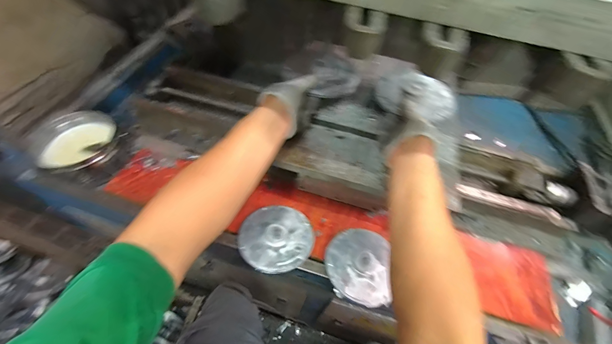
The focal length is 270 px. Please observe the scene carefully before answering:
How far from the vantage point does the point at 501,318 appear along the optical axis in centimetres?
48.9

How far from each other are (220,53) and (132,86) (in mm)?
277

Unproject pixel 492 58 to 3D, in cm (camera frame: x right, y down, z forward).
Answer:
(16.5, -10.0, 24.0)

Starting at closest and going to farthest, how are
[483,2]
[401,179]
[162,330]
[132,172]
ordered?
[483,2]
[401,179]
[132,172]
[162,330]

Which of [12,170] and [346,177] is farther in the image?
[12,170]

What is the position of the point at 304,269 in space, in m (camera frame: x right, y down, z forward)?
(-0.002, 0.186, 0.520)

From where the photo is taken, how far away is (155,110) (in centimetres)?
64.8

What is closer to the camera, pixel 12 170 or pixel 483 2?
pixel 483 2

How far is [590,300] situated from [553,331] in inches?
5.56

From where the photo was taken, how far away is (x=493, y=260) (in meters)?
0.55

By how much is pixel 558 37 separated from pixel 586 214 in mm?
535

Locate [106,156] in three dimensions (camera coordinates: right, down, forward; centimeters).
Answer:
(-42.8, -3.3, 58.5)

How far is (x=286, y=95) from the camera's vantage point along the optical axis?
0.39m

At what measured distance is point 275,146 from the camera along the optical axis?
395 mm

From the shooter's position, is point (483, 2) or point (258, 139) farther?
point (258, 139)

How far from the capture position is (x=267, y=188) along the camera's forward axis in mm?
611

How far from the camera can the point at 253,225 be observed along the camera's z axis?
0.53m

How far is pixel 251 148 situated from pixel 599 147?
102.1 cm

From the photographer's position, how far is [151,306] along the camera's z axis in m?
0.26

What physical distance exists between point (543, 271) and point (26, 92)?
2343mm

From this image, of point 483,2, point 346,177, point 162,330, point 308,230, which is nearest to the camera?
point 483,2

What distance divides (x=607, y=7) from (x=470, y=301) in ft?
0.83

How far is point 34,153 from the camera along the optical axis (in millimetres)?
579
